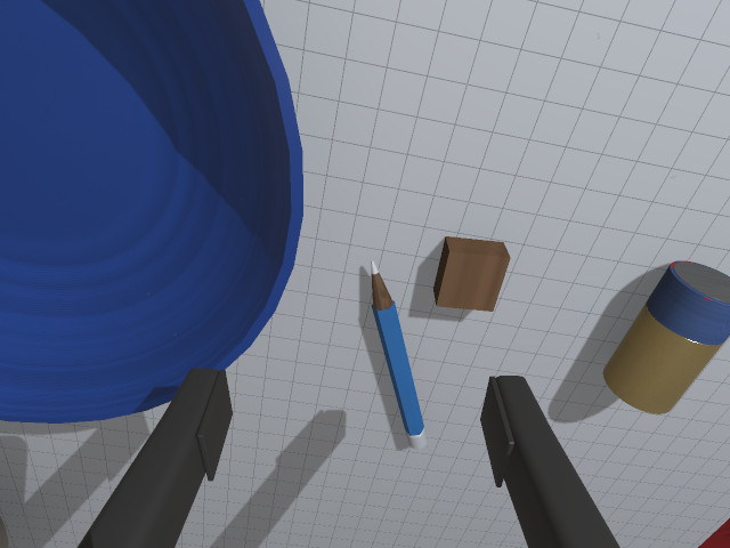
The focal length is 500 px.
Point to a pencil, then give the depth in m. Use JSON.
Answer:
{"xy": [397, 361], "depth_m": 0.190}

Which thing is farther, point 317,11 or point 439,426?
point 439,426

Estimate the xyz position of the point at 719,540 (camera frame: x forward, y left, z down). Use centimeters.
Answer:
(141.9, -100.8, 75.8)

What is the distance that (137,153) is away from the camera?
5.87 inches

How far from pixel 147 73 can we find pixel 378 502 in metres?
0.22

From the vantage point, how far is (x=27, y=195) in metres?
0.16

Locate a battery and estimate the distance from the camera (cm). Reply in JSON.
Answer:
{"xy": [671, 338], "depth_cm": 16.4}

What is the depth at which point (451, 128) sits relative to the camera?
0.15 metres

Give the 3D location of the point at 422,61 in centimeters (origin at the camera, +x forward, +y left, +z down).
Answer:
(13.8, -1.6, -5.9)

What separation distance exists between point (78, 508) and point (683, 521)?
1.047ft

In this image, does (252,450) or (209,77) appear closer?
(209,77)

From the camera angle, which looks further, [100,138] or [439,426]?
[439,426]

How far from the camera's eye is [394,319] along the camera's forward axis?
7.10 inches

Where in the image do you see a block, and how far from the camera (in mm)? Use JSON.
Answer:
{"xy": [470, 273], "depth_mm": 165}

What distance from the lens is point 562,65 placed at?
0.14 m

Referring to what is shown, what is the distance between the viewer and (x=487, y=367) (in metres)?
0.20

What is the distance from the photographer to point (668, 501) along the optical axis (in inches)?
10.01

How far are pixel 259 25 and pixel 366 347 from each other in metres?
0.13

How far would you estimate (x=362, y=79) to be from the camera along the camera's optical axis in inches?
5.55

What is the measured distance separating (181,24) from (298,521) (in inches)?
9.50
